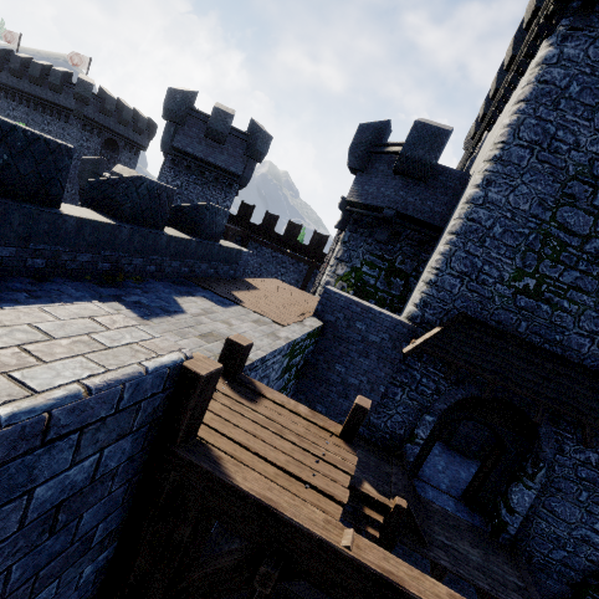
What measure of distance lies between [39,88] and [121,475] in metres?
46.8

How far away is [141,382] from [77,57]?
2296 inches

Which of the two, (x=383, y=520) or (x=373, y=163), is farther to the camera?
(x=373, y=163)

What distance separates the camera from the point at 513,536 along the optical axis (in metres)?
11.8

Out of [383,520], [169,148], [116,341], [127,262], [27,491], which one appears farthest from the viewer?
[169,148]

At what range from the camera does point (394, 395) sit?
12449mm

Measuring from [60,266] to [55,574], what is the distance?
5.35m

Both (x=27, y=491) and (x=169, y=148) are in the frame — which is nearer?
(x=27, y=491)

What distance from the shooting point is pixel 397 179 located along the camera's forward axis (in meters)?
16.7

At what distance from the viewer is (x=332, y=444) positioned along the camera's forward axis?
14.2ft

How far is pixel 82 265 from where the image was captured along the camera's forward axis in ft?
22.3

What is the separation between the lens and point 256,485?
8.72 feet

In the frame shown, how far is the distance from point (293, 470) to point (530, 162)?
1119cm

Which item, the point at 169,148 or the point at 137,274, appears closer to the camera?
the point at 137,274

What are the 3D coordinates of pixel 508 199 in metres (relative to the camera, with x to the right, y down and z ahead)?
(5.54, -2.61, 11.59)

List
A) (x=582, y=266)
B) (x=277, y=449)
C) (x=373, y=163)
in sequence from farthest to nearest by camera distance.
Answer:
(x=373, y=163) > (x=582, y=266) > (x=277, y=449)

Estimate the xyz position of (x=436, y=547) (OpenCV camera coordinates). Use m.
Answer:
(3.49, 6.36, 10.00)

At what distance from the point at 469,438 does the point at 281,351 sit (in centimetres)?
1288

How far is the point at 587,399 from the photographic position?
1086cm

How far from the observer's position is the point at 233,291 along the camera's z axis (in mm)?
11183

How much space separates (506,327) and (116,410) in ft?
38.5

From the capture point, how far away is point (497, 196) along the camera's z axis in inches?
459

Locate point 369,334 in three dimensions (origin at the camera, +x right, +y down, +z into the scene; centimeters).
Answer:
(211, 113, 1245)
